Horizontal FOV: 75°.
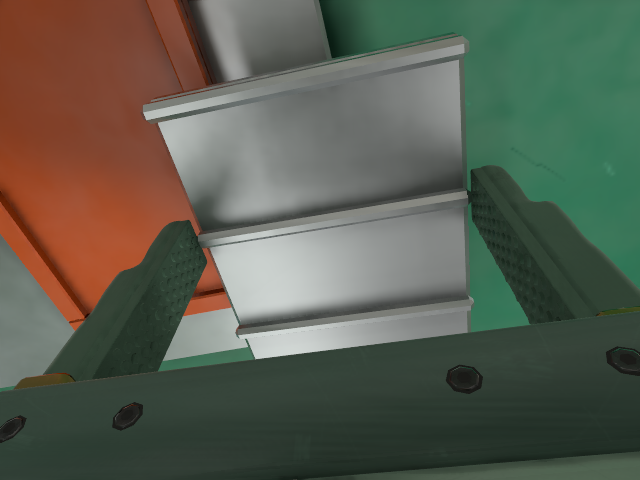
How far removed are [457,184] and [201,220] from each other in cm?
9.3

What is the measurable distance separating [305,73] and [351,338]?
113 mm

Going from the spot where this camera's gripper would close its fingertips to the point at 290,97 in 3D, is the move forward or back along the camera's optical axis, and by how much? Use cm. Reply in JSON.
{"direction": "back", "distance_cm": 2.2}

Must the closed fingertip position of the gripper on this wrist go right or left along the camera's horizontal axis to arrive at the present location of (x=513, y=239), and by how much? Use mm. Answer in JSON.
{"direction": "right", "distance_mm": 45}

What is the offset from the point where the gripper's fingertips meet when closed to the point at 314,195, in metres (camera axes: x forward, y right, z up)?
(-0.005, -0.005, 0.008)

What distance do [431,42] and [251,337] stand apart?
0.13 metres

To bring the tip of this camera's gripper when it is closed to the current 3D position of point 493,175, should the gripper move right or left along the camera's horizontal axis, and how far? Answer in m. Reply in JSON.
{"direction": "right", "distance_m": 0.051}

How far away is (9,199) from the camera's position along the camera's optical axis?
0.21m

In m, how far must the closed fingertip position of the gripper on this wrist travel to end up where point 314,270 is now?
0.02

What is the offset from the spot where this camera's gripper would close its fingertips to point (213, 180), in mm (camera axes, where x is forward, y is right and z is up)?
(-6, -41, 13)

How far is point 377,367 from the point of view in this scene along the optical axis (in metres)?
0.06

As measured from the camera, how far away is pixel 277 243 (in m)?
0.16

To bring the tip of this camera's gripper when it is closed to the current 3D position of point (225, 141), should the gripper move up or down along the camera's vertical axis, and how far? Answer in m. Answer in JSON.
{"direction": "up", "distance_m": 0.025}

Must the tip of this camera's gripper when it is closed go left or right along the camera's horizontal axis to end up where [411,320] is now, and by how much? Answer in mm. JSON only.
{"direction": "right", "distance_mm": 36}

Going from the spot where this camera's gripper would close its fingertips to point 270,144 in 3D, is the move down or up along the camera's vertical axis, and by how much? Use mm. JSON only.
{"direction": "up", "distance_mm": 24}

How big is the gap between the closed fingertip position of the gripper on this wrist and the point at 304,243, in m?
0.01

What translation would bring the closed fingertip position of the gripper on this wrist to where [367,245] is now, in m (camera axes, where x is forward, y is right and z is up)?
(0.006, 0.015, -0.010)

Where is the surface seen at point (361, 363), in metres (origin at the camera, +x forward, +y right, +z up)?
(0.063, 0.006, -0.019)

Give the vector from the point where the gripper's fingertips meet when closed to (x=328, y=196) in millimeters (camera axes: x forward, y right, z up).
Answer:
(-5, 0, 8)

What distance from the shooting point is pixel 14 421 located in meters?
0.07
